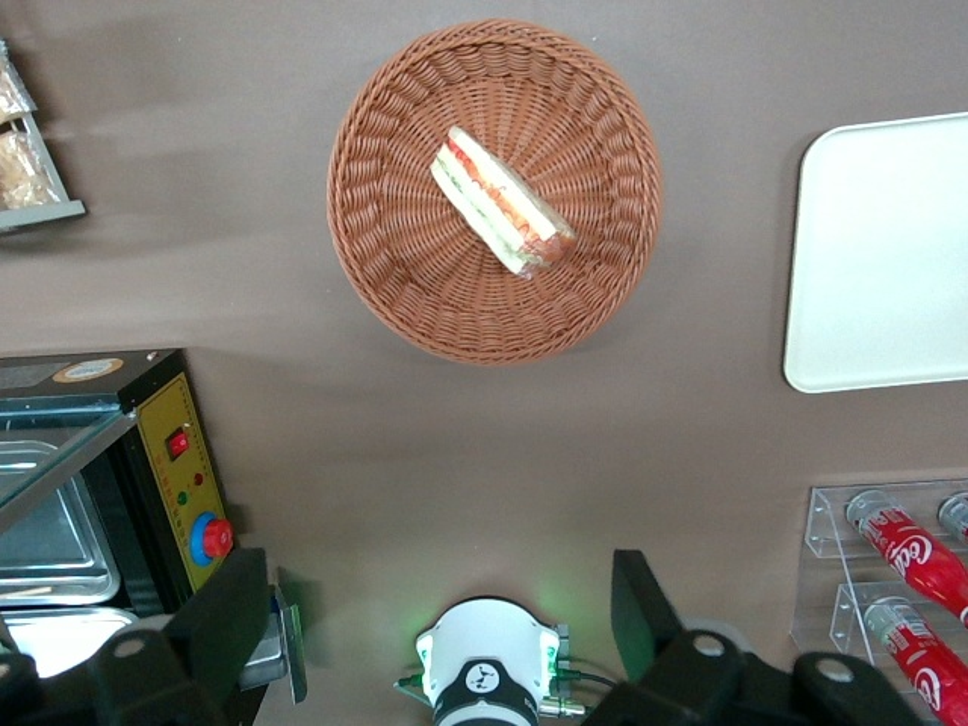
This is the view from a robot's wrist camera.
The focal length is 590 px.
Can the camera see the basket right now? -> Yes.
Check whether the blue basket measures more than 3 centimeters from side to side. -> I don't see a blue basket.
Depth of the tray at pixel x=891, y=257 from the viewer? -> Around 57.5 centimeters.
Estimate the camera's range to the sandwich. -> Around 47.0 centimeters.
